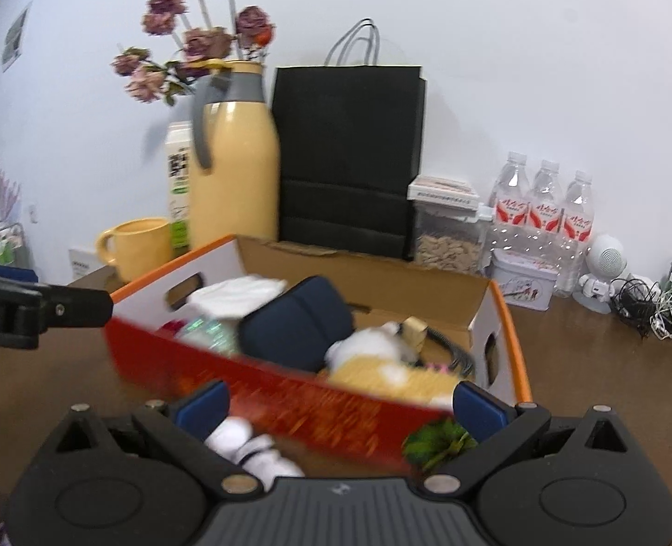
In three-dimensional space, how far apart are pixel (426, 314) and pixel (446, 275)? Reply in plain English.
Measured in 3D, the distance from pixel (426, 314) to pixel (446, 275) is 54 mm.
Find the distance between pixel (261, 432) and the camera. Reply in plain English.
The camera is separated from pixel (261, 432) by 219 mm.
How long would a straight line from pixel (629, 358) to pixel (607, 329) be? Reply in plain English.
A string stretched from pixel (629, 358) to pixel (607, 329) would measure 83 mm.
Looking at this photo, what's the depth of pixel (432, 69)? Reply in plain English.
The camera sees pixel (432, 69) at a depth of 516 mm.
Which of pixel (446, 275) and pixel (576, 204) is the camera farther from? Reply in plain English.
Out of pixel (446, 275) and pixel (576, 204), the one further from the camera is pixel (576, 204).
Where along the depth axis is pixel (629, 358), counting from the camera? Reply in plain English.
From the viewpoint of this photo, pixel (629, 358) is 337 mm away.
Distance of pixel (426, 314) from the lens? Reply in plain English.
In this image, the depth of pixel (426, 314) is roughly 391 mm.
